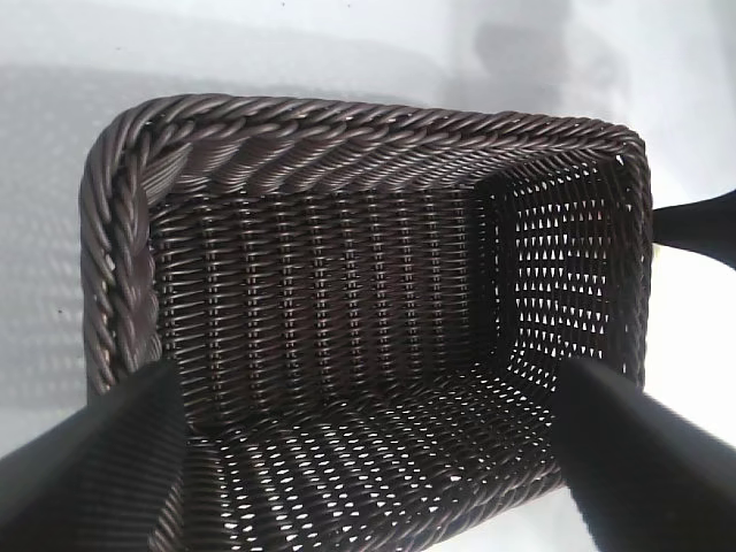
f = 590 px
Please verify whether the lens is less than 14 centimetres from the dark brown wicker basket near column 116, row 246.
Answer:
no
At what distance from the camera does the surface at column 476, row 413 appear? Round it. Say it as you would aloud.
Answer:
thirty-four centimetres
Camera distance of the surface at column 643, row 224? Round it. Say it as you would aloud.
Answer:
thirty-one centimetres
closest to cam between the surface at column 349, row 144 and the surface at column 176, row 188?
Answer:
the surface at column 349, row 144
I want to know how far the surface at column 29, row 305 is from the camera. Round it. Say it as you would aloud.
Answer:
twenty-six centimetres
Please determine how far apart the dark brown wicker basket near column 116, row 246 and the surface at column 79, row 129 are. Round it. Say it as you would aloud.
Answer:
twelve centimetres
